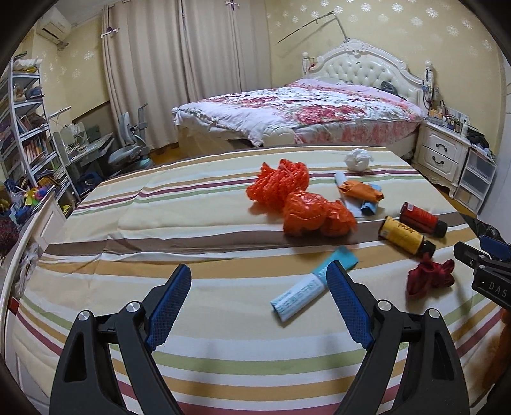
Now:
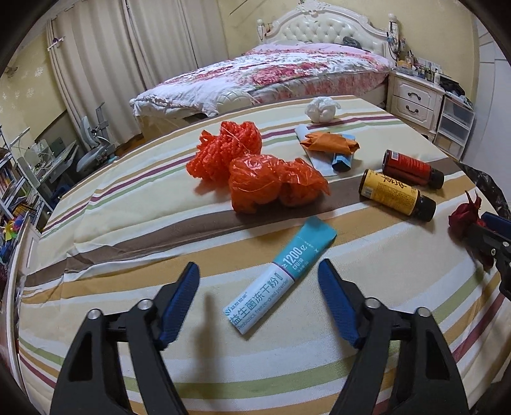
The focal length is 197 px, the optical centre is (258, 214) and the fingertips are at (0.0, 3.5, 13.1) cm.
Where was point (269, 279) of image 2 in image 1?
[308, 284]
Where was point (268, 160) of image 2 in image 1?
[318, 198]
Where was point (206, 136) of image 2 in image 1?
[265, 167]
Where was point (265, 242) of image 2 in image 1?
[305, 259]
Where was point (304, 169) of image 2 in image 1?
[342, 210]
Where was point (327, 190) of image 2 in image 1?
[356, 228]
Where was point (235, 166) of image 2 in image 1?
[293, 198]
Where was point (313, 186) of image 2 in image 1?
[347, 223]
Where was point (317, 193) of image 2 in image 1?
[348, 229]
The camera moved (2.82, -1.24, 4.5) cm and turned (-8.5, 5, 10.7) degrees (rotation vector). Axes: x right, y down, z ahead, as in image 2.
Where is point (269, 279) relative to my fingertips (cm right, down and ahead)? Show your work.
Match in image 1: (308, 284)
Lens distortion: small
With the camera's turn undone = (308, 284) rotated by (8.5, -5, -10.7) degrees = (297, 243)
Parallax in y = 243 − 279 = -36 px
Pixels from centre = 243 − 214 = 29 px
Depth = (focal length × move down − pixels from centre × move ahead) ÷ parallax = (197 × (-1.24) − 29 × 4.5) ÷ (-36) = (-244.28 − 130.5) ÷ (-36) = -374.78 ÷ (-36) = 10.4 cm
Right of the camera ≈ 0.6 cm
Down from the camera ≈ 3.6 cm
Offset = (right, down, depth) − fingertips = (0.6, 3.6, 10.4) − (0.0, 3.5, 13.1) = (0.6, 0.1, -2.7) cm
Between the fingers? maybe
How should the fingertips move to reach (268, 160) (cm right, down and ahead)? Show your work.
Match in image 1: (318, 198)
Lens distortion: too large to triangulate
Depth by eye ≈ 13.7 cm
Right of the camera = (x − centre x) × depth ÷ focal length = (268 − 258) × 13.7 ÷ 197 = 0.7 cm
Down from the camera = (y − centre y) × depth ÷ focal length = (160 − 214) × 13.7 ÷ 197 = -3.8 cm
Offset = (right, down, depth) − fingertips = (0.7, -3.8, 13.7) − (0.0, 3.5, 13.1) = (0.7, -7.3, 0.6) cm
Between the fingers? no
